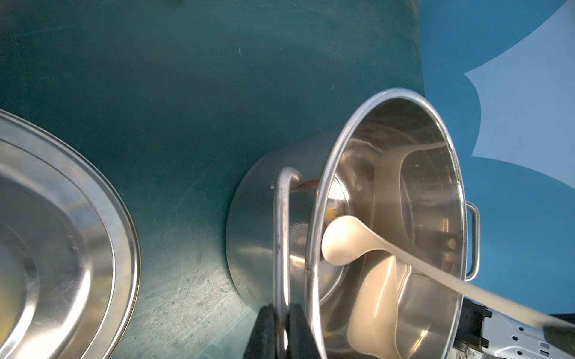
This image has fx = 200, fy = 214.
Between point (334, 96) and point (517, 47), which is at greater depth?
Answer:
Point (517, 47).
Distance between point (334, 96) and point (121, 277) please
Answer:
37.2 centimeters.
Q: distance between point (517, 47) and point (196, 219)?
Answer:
72.6 centimeters.
